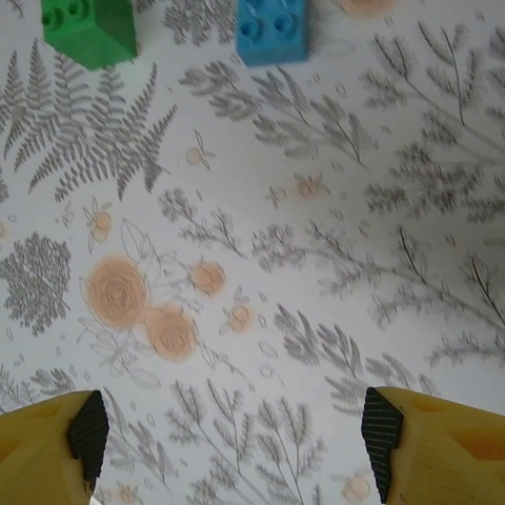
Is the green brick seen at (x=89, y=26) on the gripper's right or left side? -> Left
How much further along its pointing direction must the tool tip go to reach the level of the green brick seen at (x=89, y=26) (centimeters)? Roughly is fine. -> 16 centimeters
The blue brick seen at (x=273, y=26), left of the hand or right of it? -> Right
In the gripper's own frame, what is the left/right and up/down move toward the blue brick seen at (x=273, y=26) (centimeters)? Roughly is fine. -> 2 centimeters right and 9 centimeters up
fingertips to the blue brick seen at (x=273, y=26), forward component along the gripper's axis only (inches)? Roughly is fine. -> 6 inches
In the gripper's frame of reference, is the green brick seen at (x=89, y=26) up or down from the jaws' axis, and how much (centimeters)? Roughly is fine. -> 9 centimeters up
